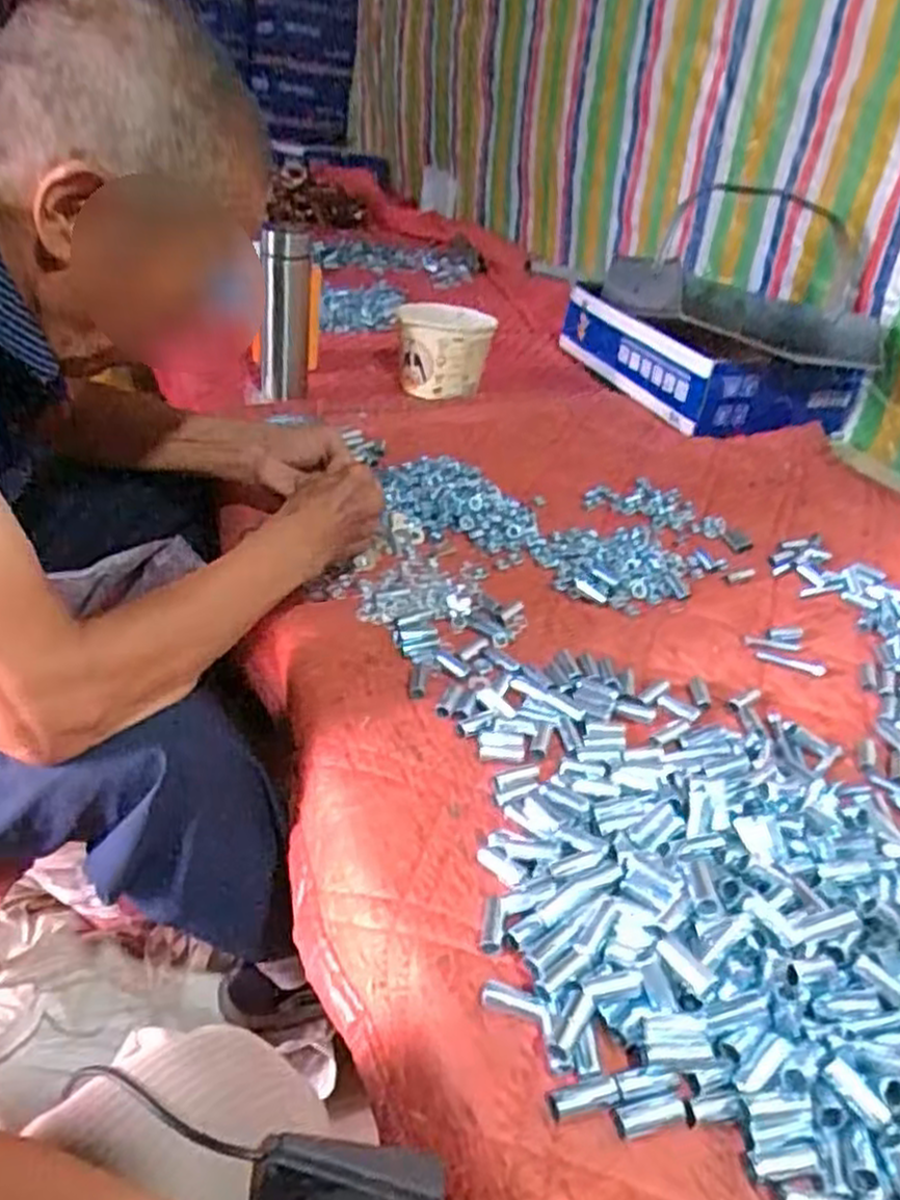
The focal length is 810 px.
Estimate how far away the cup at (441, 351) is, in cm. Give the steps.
Edge pixels: (396, 325), (498, 325)
Real size ≈ 15.2 cm
Size in pixels = 498 - 396 = 102 px
Depth = focal length * real size / size in pixels = 810 * 15.2 / 102 = 120.7 cm
